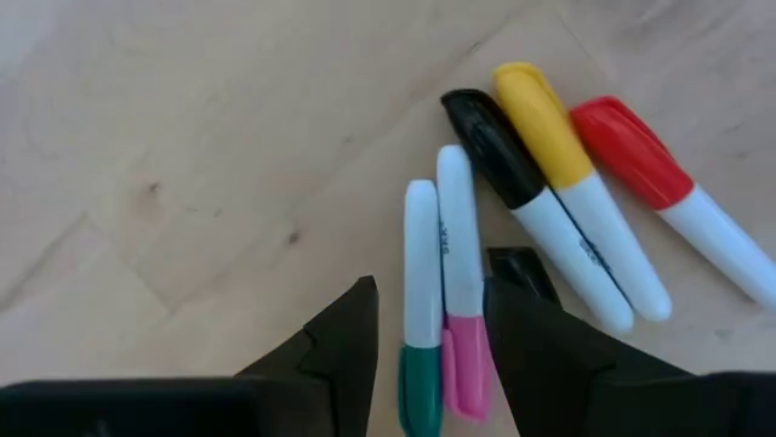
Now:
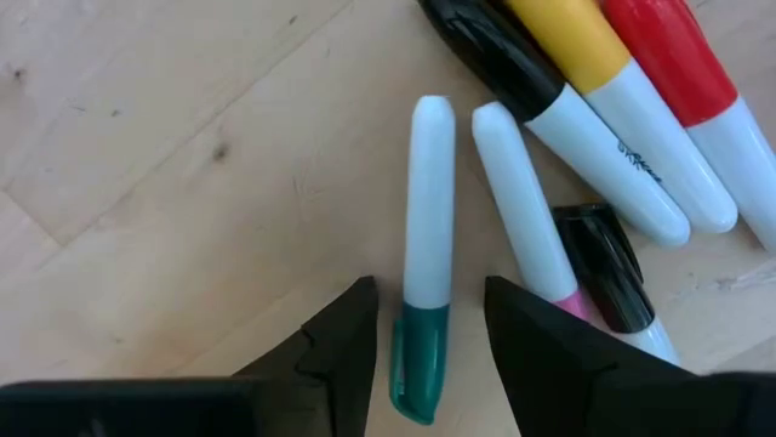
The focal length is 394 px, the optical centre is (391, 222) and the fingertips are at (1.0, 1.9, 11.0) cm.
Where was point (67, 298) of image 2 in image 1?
[172, 350]
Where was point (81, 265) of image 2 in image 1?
[184, 325]
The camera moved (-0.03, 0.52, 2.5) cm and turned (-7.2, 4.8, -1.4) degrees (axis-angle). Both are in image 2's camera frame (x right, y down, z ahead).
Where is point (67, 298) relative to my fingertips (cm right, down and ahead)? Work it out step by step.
In image 1: (172, 350)
Lens distortion: small
Without the rotation = (172, 350) rotated by (7.2, -4.8, 1.4) degrees = (132, 296)
Parallax in x = 132 - 67 = 65 px
Pixels from centre = 132 - 391 = -259 px
Depth = (focal length * move right - pixels from centre * move ahead) / parallax = (394 * (-0.03) - (-259) * 2.5) / 65 = (-11.82 - (-647.5)) / 65 = 635.68 / 65 = 9.8 cm
Right of the camera ≈ -8.2 cm
Down from the camera ≈ 1.9 cm
Offset = (right, down, depth) - fingertips = (-8.2, 1.9, 9.8) - (1.0, 1.9, 11.0) = (-9.2, 0.0, -1.2) cm
Between the fingers? no
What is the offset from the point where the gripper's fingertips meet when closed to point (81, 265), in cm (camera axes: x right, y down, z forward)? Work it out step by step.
In image 1: (184, 325)
Lens distortion: small
Without the rotation = (184, 325) rotated by (7.2, -4.8, 1.4) degrees = (144, 272)
Parallax in x = 144 - 81 = 63 px
Pixels from centre = 144 - 391 = -247 px
Depth = (focal length * move right - pixels from centre * move ahead) / parallax = (394 * (-0.03) - (-247) * 2.5) / 63 = (-11.82 - (-617.5)) / 63 = 605.68 / 63 = 9.6 cm
Right of the camera = (x - centre x) * depth / focal length = (81 - 391) * 9.6 / 394 = -7.6 cm
Down from the camera = (y - centre y) * depth / focal length = (265 - 222) * 9.6 / 394 = 1.0 cm
Offset = (right, down, depth) - fingertips = (-7.6, 1.0, 9.6) - (1.0, 1.9, 11.0) = (-8.6, -0.9, -1.4) cm
Between the fingers? no
